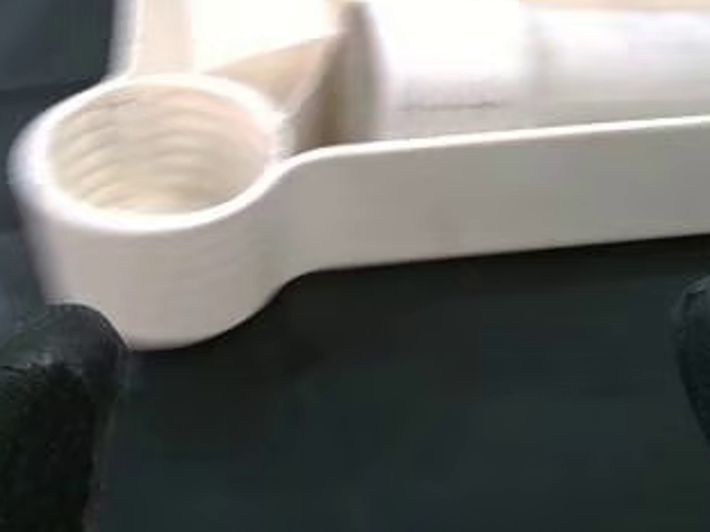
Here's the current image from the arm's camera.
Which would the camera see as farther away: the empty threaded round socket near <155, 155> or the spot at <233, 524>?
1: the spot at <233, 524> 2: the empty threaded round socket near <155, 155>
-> 2
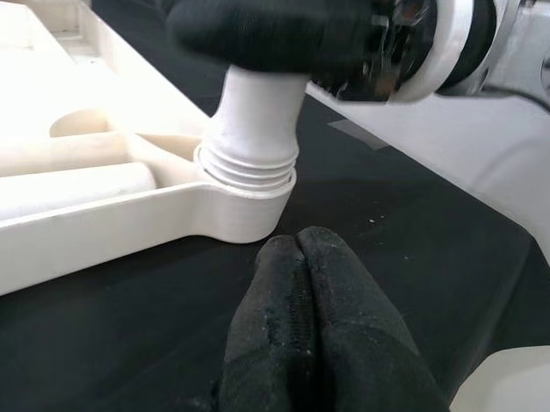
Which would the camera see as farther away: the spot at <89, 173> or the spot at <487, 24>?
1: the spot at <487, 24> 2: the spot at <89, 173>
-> 2
